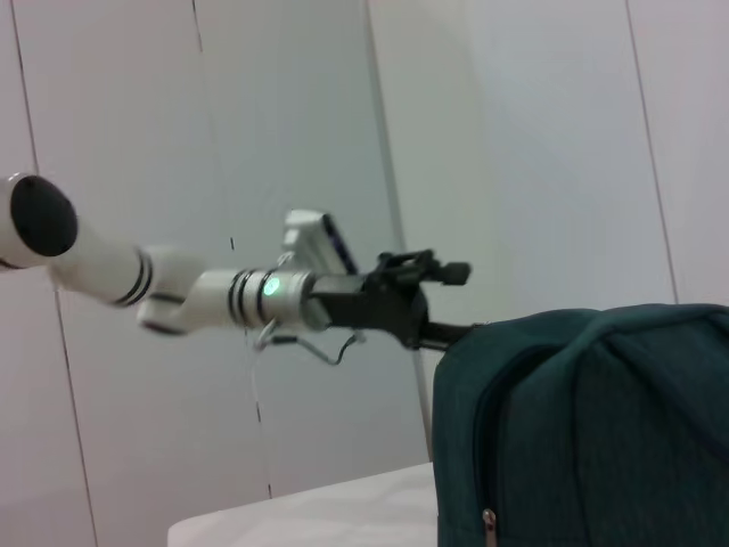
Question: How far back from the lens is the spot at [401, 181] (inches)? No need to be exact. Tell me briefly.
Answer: The distance between the lens and the spot at [401, 181] is 57 in.

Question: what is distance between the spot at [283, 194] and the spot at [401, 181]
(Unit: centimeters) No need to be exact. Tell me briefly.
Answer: The distance of the spot at [283, 194] from the spot at [401, 181] is about 25 cm.

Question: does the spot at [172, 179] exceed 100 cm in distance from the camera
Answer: Yes.

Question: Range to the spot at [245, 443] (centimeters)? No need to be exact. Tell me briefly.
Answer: The camera is separated from the spot at [245, 443] by 147 cm.

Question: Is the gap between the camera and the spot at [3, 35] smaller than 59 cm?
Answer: No.

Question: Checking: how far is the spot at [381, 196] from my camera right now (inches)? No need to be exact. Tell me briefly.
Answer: The range from the camera to the spot at [381, 196] is 59 in.

